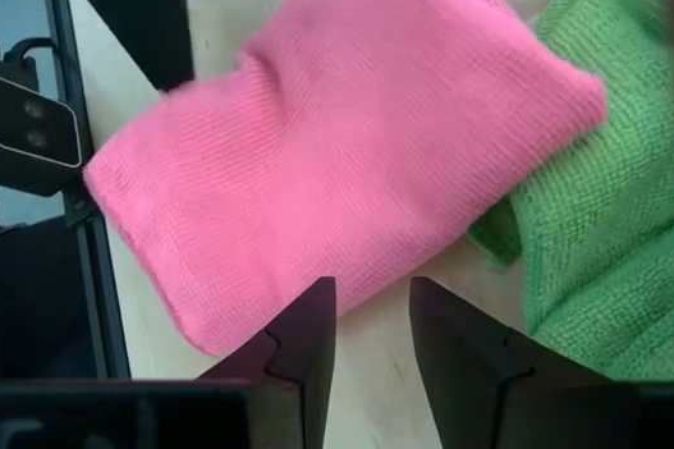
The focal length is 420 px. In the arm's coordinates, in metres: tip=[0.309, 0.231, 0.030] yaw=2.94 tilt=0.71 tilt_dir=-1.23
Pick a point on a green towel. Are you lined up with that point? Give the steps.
Green towel: at (611, 219)
Where the gripper would land if lowered straight down: (417, 299)
Offset right in the picture ≈ 0.058 m
Offset up in the picture ≈ 0.018 m
Picture right, in the arm's axes = (cos(yaw), sin(yaw)) = (cos(2.94), sin(2.94)) = (-0.980, 0.200)
Picture up, in the arm's axes = (-sin(yaw), cos(yaw)) = (-0.200, -0.980)
Move = offset right × picture right + offset up × picture up = 0.058 × (-0.980, 0.200) + 0.018 × (-0.200, -0.980) = (-0.060, -0.006) m
New position = tip + move = (0.309, 0.231) + (-0.060, -0.006) = (0.249, 0.225) m
Length of the move = √((-0.060)² + (-0.006)²) = 0.060 m
Lined up (within 0.02 m)? 0.060 ≥ 0.02, so no
